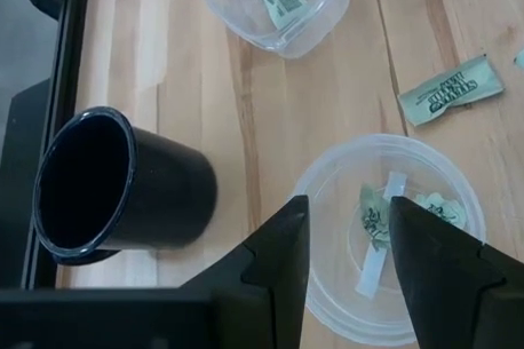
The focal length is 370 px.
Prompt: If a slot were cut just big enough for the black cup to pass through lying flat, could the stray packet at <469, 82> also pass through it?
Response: Yes.

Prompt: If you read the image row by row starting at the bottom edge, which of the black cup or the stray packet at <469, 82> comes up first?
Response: The black cup.

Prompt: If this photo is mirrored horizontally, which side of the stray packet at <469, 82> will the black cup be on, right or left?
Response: Right.

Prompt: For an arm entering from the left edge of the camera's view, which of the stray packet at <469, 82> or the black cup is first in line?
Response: The black cup.

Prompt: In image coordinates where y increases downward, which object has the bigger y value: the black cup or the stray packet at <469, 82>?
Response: The black cup.

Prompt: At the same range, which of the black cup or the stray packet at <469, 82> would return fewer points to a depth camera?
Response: The stray packet.

